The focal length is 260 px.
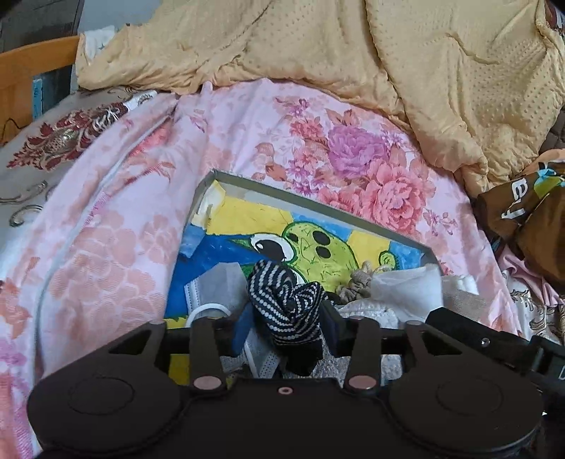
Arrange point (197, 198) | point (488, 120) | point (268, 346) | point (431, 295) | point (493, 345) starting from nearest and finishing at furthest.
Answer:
point (493, 345) → point (431, 295) → point (268, 346) → point (197, 198) → point (488, 120)

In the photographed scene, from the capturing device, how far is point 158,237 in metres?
0.16

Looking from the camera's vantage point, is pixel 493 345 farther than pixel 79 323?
No

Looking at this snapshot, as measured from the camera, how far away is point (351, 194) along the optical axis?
1.305 feet

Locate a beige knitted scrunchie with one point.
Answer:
(358, 282)

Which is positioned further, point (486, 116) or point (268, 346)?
point (486, 116)

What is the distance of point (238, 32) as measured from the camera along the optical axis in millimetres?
444

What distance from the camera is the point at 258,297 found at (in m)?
0.15

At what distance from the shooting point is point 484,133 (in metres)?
0.49

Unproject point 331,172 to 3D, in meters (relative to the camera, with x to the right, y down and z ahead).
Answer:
(0.073, -0.113, 0.404)

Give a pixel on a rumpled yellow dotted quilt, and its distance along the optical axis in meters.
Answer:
(388, 53), 0.475 meters

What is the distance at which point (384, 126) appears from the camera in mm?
466

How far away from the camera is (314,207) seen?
1.102 feet

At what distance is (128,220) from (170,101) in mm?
320

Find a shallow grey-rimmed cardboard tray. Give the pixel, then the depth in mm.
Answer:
[317, 206], 336 mm

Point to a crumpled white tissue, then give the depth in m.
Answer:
(406, 286), 0.145 m

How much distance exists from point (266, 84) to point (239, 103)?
75mm

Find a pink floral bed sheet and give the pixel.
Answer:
(318, 141)

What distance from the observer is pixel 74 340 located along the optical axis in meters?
0.10

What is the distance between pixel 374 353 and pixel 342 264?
245mm

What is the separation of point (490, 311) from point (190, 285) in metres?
0.42

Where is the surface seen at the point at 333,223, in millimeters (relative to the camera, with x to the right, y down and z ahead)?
(64, -26, 347)
